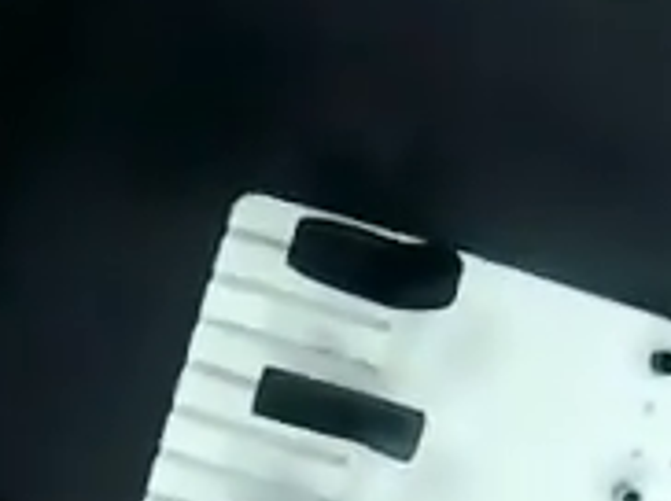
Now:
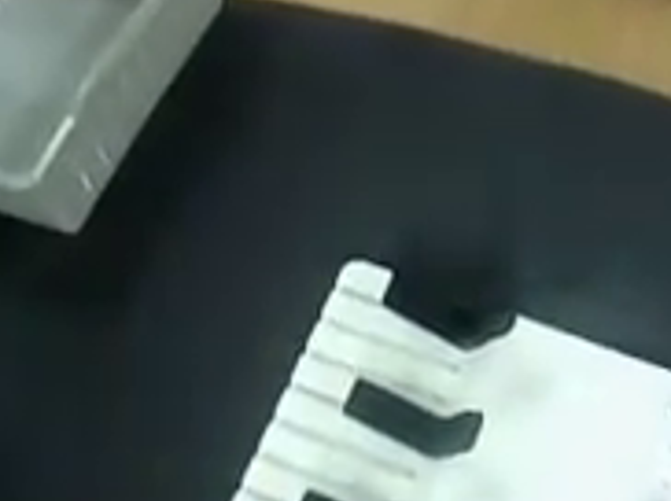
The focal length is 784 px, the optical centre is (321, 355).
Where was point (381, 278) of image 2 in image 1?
[285, 215]
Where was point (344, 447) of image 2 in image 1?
[260, 436]
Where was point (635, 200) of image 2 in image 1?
[597, 82]
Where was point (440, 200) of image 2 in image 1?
[349, 96]
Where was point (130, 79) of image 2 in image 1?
out of view
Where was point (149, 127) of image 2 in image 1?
out of view
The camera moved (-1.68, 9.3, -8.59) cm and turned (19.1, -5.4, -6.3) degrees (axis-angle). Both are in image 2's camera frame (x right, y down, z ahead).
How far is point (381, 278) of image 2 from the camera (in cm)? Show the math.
Match in image 1: (285, 215)
Lens distortion: small
With the camera's turn undone = (285, 215) rotated by (-19.1, 5.4, 6.3) degrees = (361, 479)
Disparity in y = 479 - 278 = 201 px
Pixels from centre = 479 - 355 = 124 px
Depth = (focal length * move down - pixels from centre * move ahead) / disparity = (784 * 9.3 - 124 * (-8.59)) / 201 = (7291.2 - (-1065.16)) / 201 = 8356.36 / 201 = 41.6 cm
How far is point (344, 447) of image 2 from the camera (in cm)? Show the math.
Match in image 1: (260, 436)
Lens distortion: small
With the camera's turn undone = (260, 436) rotated by (-19.1, 5.4, 6.3) degrees = (308, 715)
Disparity in y = 715 - 447 = 268 px
Pixels from centre = 715 - 355 = 360 px
Depth = (focal length * move down - pixels from centre * move ahead) / disparity = (784 * 9.3 - 360 * (-8.59)) / 268 = (7291.2 - (-3092.4)) / 268 = 10383.6 / 268 = 38.7 cm
